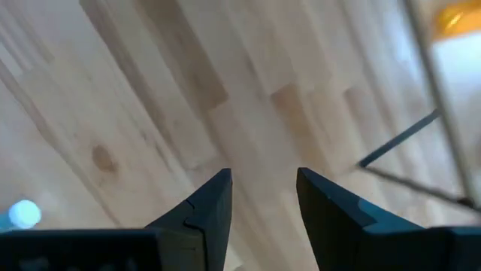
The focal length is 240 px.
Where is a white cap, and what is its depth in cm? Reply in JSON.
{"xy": [24, 211], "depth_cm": 23.6}
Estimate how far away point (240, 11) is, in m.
0.278
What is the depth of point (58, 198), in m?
0.253
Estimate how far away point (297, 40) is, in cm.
29.9
